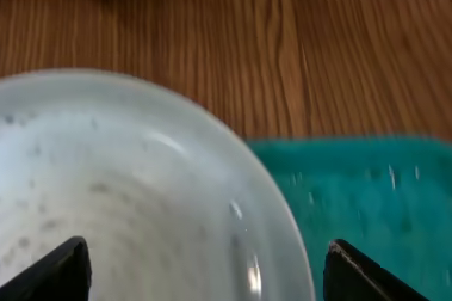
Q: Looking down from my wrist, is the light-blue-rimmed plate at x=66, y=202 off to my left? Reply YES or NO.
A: YES
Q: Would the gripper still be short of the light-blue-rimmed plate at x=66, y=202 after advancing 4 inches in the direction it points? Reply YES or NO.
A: NO
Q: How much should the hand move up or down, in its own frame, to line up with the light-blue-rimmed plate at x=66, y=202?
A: down by 1.3 inches
